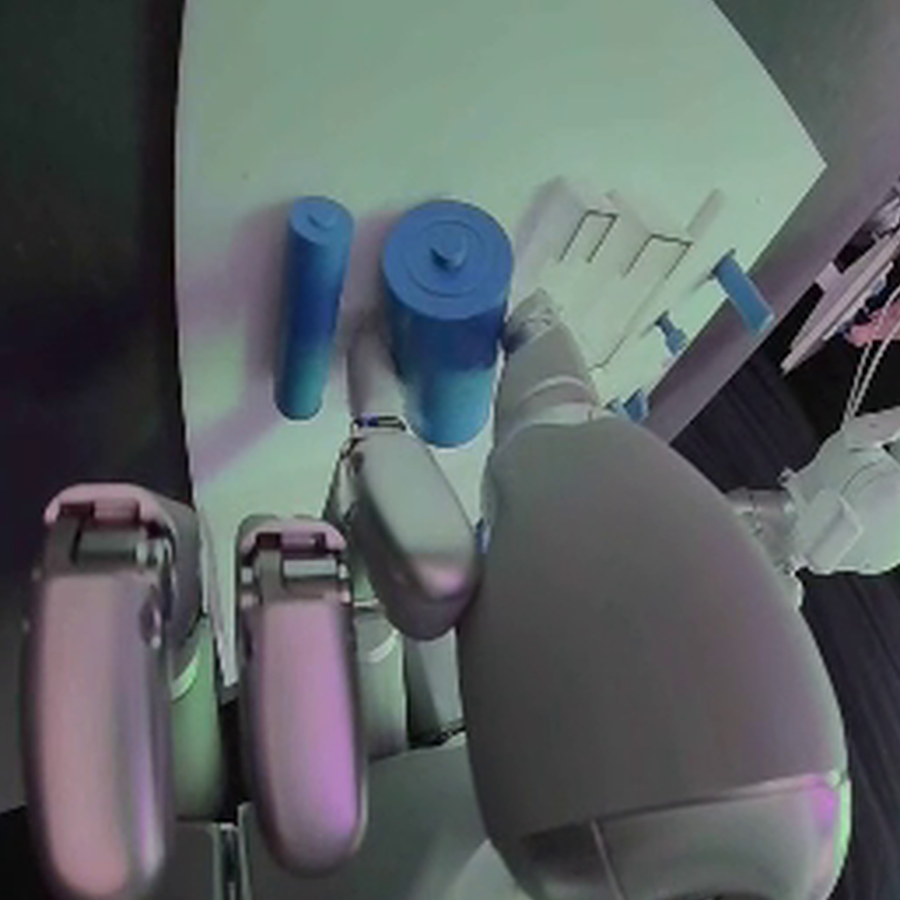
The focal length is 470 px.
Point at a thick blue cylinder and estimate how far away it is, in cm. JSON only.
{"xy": [446, 313], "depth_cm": 10.8}
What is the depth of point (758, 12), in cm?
12.7
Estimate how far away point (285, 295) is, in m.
0.099
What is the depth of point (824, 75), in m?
0.183
